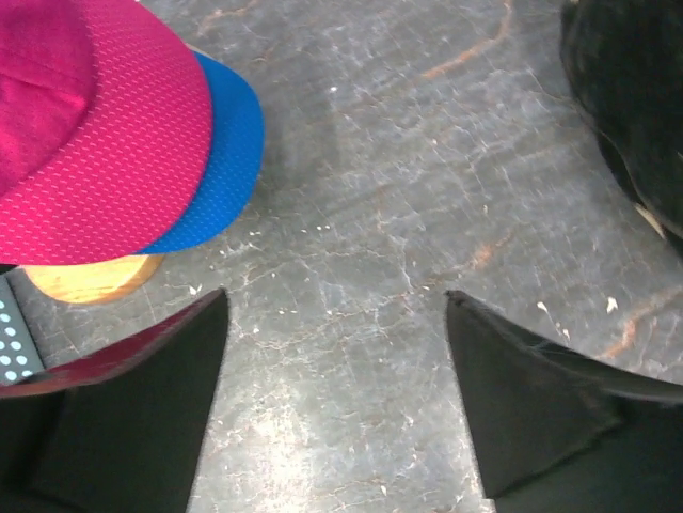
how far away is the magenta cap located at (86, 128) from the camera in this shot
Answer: roughly 7.9 in
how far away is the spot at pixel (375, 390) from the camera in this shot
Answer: roughly 12.5 in
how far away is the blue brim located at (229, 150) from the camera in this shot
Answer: roughly 10.3 in
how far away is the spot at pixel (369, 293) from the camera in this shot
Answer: roughly 13.2 in
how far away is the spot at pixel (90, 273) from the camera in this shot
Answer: roughly 14.2 in
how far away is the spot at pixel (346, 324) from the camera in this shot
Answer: roughly 13.1 in
